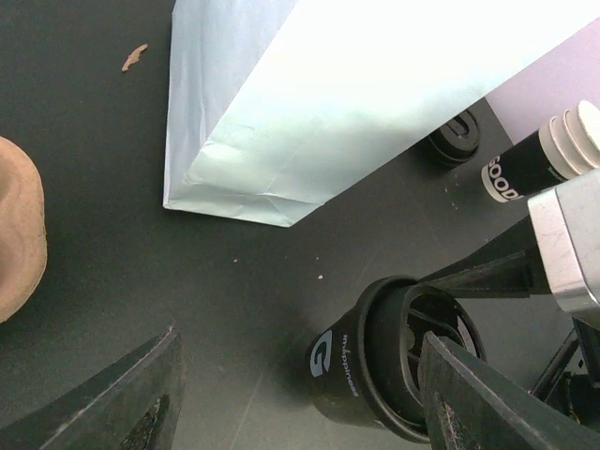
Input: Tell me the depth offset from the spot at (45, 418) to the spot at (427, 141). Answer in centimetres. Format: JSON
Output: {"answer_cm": 41.3}
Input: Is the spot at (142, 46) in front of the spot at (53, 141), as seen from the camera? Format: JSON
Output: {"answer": false}
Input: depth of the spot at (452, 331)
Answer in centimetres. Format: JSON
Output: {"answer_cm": 20.5}
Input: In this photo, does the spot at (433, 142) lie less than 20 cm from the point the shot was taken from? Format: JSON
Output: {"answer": false}
